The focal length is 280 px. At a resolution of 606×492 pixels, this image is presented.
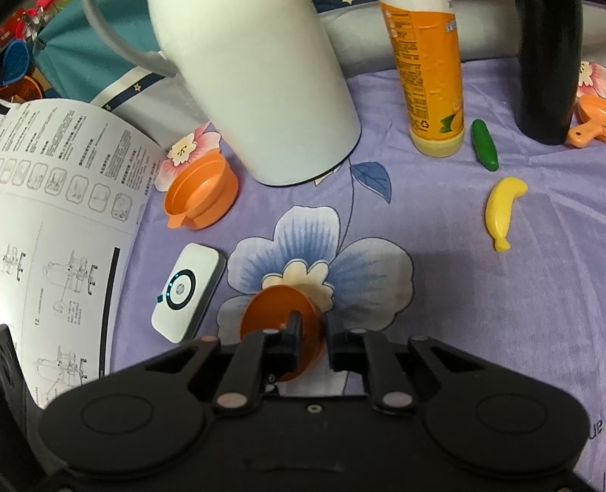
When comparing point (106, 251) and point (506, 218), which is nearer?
point (506, 218)

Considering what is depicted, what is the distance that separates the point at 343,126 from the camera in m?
0.257

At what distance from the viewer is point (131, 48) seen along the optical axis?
5.38 inches

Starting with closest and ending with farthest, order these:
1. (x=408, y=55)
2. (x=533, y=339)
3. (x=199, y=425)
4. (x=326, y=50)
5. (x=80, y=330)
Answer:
(x=199, y=425), (x=533, y=339), (x=408, y=55), (x=326, y=50), (x=80, y=330)

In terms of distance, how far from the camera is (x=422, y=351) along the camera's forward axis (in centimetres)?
7.9

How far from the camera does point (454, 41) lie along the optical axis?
0.140 metres

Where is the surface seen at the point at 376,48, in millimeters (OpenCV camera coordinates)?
(77, -246, 273)

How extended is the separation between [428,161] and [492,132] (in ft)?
0.277

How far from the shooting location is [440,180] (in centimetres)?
22.0

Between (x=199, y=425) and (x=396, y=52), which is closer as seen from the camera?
(x=199, y=425)

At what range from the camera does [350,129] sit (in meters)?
0.265

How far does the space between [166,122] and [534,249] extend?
52.7cm

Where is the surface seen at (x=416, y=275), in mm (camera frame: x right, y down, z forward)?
(74, 19, 194)

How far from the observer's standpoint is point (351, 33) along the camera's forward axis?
25.8 cm

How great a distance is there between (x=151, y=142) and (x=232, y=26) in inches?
14.29

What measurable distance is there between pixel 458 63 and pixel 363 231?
0.160 m

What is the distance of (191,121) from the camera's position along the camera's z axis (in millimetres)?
401
